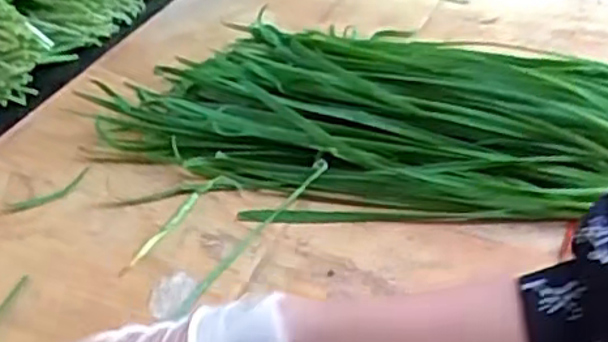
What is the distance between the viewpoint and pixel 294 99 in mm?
655

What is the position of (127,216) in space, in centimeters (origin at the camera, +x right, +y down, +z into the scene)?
(-14.1, 3.7, 61.1)

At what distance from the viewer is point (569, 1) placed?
87.5cm

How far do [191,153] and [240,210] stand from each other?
0.262 ft

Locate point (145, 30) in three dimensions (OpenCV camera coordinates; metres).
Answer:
(-0.169, -0.150, 0.834)

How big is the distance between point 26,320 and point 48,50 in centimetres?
37.9

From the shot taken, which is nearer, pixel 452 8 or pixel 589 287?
pixel 589 287

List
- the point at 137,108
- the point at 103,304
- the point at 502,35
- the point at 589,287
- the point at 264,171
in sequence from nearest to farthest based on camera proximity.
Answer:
the point at 589,287, the point at 103,304, the point at 264,171, the point at 137,108, the point at 502,35

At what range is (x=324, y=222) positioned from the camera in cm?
57.8

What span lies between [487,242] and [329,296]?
5.16 inches

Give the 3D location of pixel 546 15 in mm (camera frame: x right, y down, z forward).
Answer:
(285, -183, 856)

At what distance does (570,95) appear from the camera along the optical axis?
0.583m

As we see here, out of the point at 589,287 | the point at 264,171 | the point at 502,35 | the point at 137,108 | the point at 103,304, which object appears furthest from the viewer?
the point at 502,35

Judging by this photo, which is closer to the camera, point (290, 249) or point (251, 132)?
point (290, 249)

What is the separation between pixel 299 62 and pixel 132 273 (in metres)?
0.270

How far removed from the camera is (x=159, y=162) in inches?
25.46

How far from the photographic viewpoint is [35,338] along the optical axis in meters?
0.512

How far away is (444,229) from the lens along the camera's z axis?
564 millimetres

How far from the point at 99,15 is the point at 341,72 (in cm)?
32.7

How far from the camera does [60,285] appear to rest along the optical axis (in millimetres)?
552

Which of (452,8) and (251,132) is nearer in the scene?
(251,132)

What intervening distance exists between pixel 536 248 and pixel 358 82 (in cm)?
22.1

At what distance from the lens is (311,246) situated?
0.563 metres
